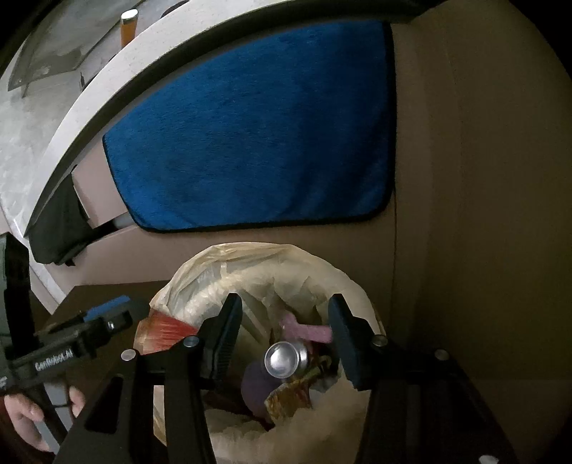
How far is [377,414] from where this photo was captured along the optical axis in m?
0.043

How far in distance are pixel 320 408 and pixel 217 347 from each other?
0.100 meters

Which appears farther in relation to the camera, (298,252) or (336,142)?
(298,252)

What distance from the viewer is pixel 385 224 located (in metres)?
0.240

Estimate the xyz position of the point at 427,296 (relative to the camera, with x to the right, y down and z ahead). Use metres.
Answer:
(0.208, 0.080, 0.264)

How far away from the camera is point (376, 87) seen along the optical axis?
151 millimetres

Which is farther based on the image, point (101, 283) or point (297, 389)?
point (101, 283)

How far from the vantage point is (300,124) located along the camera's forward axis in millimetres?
185

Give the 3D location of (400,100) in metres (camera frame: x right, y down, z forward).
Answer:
(0.111, -0.136, 0.157)

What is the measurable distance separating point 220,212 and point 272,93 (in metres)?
0.148

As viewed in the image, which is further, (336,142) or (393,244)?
(393,244)

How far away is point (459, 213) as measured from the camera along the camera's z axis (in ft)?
0.516

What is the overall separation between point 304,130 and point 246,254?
164 millimetres

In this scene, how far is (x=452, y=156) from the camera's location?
14.4 centimetres

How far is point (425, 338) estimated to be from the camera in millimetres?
273

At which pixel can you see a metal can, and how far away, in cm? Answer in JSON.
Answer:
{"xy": [286, 359], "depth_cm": 22.7}

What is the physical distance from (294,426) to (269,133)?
0.802 feet

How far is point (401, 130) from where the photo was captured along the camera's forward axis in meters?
0.175
